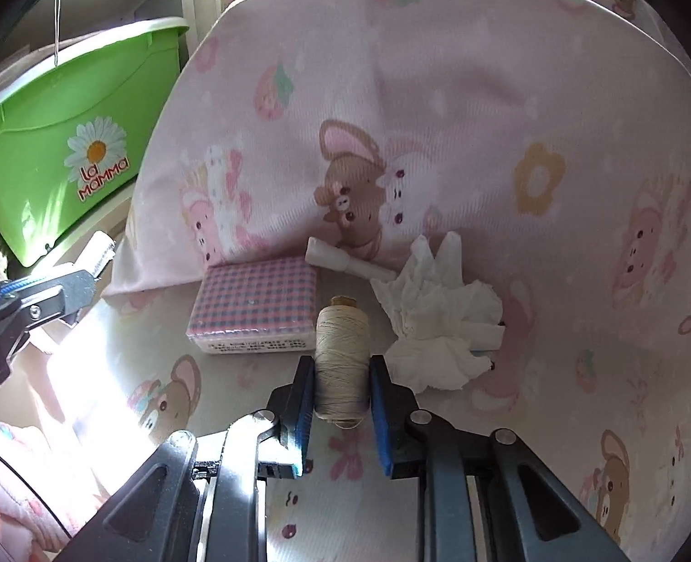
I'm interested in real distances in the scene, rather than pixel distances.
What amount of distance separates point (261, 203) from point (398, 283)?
0.08m

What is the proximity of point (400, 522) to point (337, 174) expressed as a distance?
159 mm

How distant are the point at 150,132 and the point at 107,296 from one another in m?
0.33

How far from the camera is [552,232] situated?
10.8cm

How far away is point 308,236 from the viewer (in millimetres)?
154

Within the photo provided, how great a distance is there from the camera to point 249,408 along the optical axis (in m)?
0.13

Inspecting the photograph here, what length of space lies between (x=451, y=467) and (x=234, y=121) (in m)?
0.18

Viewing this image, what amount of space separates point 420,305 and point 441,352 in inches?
1.05

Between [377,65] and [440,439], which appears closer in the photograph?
[440,439]

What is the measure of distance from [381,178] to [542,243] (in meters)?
0.09

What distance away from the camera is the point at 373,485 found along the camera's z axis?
0.10m

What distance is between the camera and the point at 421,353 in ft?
0.41

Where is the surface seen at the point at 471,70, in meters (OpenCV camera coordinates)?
(0.050, -0.084, 0.080)

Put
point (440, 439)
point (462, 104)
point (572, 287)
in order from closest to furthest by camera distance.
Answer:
point (440, 439)
point (462, 104)
point (572, 287)

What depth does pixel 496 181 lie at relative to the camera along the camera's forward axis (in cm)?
10.8

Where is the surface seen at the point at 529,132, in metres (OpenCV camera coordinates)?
(0.077, -0.063, 0.086)

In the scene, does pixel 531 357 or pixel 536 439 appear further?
pixel 531 357

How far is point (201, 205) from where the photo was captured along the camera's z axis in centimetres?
15.2

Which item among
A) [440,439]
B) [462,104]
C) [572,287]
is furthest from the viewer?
[572,287]

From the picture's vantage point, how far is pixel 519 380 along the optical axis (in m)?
0.13

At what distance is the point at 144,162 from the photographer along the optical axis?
14.7 cm

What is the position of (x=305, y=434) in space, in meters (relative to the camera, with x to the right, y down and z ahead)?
(-0.013, 0.050, 0.081)

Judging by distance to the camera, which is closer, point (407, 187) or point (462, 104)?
point (462, 104)
